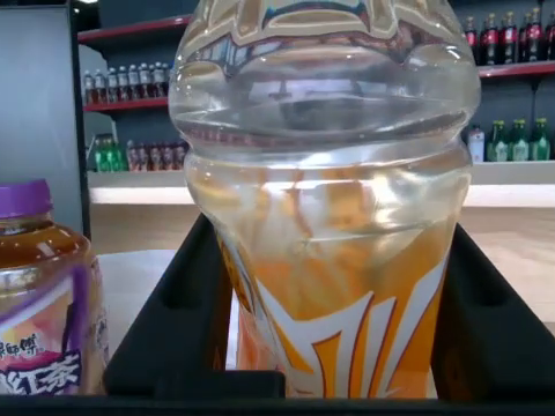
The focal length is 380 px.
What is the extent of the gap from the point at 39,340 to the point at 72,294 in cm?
2.5

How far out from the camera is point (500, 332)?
0.226 feet

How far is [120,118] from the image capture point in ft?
6.29

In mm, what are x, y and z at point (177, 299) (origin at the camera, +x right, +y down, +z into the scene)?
(-22, 20, 84)

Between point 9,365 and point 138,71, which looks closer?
point 9,365

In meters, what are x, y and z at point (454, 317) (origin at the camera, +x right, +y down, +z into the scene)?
(0.038, 0.023, 0.078)

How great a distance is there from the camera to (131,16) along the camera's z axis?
1722mm

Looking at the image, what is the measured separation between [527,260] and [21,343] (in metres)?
0.45

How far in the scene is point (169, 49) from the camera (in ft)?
5.71

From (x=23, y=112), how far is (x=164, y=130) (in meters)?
1.53

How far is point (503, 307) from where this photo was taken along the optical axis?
0.07 m

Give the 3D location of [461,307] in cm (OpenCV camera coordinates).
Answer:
(3.8, 2.1, 7.6)

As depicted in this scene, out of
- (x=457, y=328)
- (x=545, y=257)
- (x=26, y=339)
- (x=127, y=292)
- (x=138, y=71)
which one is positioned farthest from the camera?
(x=138, y=71)

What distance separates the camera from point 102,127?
1931mm

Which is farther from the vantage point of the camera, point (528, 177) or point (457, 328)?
point (528, 177)

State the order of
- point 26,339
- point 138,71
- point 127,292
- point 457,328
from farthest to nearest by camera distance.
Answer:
1. point 138,71
2. point 127,292
3. point 26,339
4. point 457,328

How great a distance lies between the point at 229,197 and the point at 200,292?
23 millimetres

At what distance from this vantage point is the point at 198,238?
98 millimetres

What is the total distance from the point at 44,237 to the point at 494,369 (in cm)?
21.4

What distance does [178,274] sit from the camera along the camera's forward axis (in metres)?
0.09

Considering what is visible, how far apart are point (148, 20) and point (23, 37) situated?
148.2 centimetres

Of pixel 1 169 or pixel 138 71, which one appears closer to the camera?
pixel 1 169

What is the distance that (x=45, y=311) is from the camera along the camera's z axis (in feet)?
0.62
